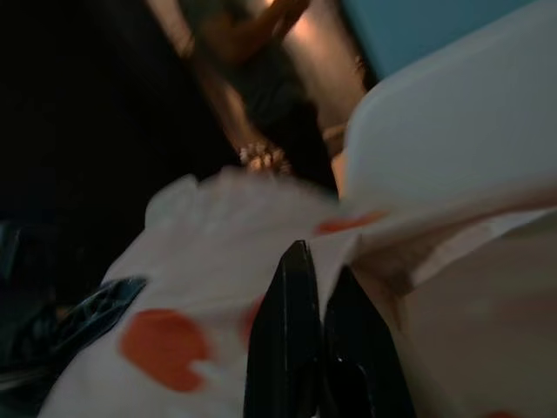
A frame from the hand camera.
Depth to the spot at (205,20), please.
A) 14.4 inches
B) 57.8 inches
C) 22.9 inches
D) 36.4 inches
D) 36.4 inches
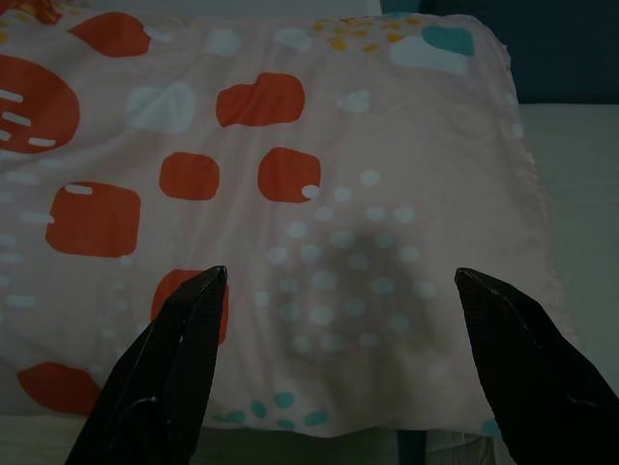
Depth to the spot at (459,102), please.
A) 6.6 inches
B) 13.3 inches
B) 13.3 inches
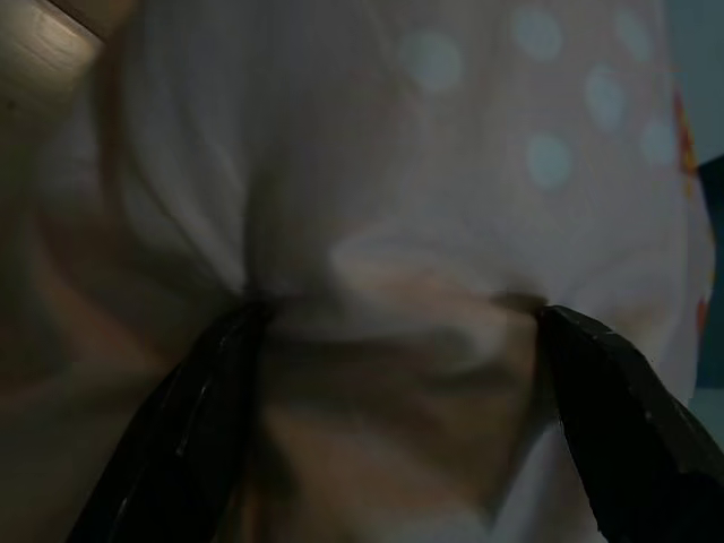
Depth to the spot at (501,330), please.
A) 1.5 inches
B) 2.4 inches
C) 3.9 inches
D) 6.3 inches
C) 3.9 inches
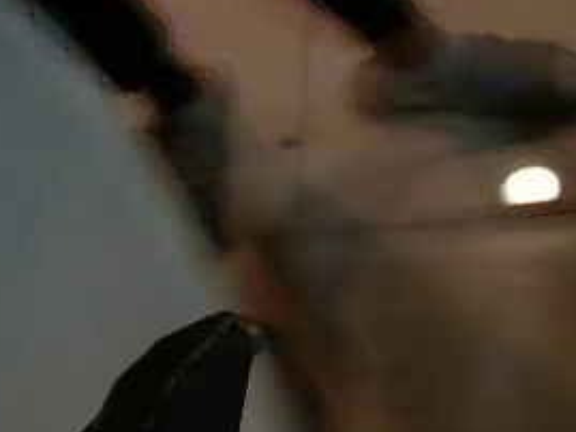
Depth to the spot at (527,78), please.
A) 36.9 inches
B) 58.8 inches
A) 36.9 inches
